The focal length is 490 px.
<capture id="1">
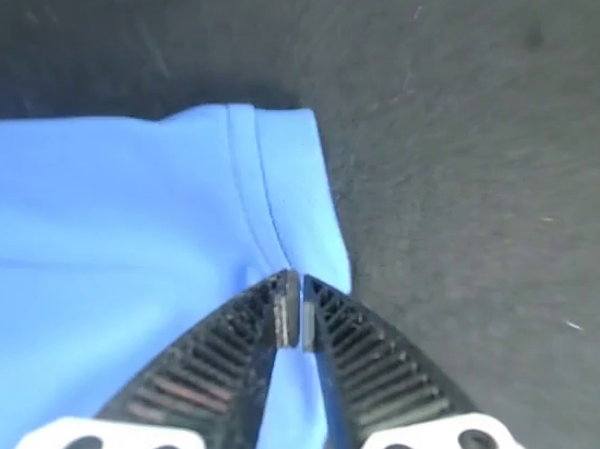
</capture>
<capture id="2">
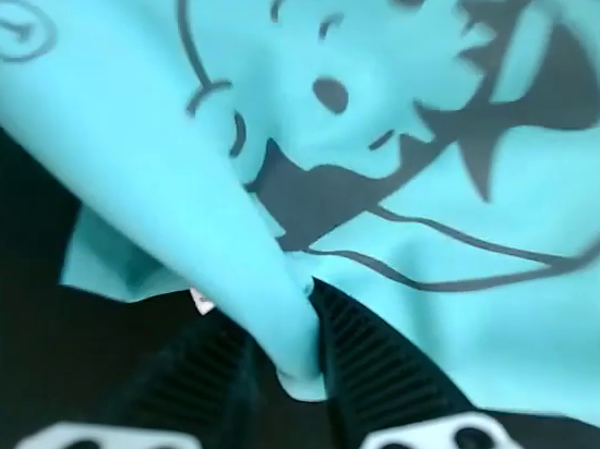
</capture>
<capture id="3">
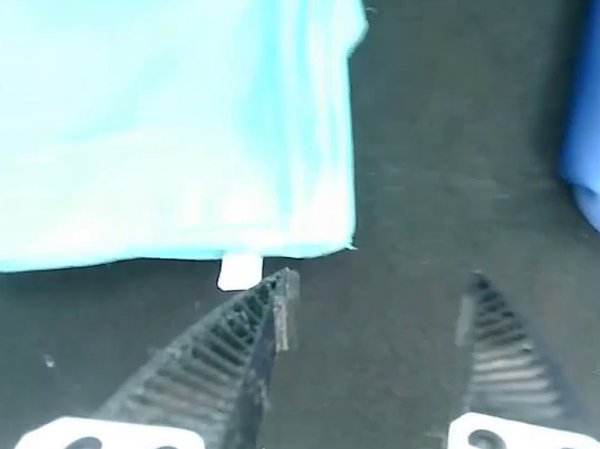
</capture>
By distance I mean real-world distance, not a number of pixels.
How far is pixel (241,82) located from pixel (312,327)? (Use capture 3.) 0.11 m
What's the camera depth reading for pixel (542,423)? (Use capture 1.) 0.18 m
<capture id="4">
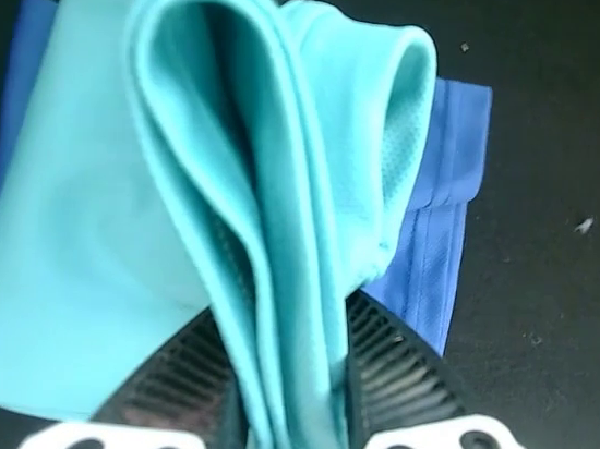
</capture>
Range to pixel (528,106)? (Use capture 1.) 0.15 m
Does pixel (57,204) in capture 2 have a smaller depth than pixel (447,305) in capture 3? Yes
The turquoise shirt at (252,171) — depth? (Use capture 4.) 0.11 m
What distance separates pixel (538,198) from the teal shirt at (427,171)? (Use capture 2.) 0.04 m
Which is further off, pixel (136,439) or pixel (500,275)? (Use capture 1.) Pixel (500,275)
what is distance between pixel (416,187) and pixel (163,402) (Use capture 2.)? 0.10 m
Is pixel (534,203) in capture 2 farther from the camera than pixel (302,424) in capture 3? No
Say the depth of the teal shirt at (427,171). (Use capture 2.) 0.15 m
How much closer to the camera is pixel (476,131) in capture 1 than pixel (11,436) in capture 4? 0.05 m
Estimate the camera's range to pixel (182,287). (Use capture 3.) 0.22 m
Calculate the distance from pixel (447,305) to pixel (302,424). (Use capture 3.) 0.08 m
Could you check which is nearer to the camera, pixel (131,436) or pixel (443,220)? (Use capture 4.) Pixel (131,436)
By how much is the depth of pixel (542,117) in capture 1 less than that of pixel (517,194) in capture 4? 0.10 m
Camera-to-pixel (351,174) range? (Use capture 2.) 0.15 m
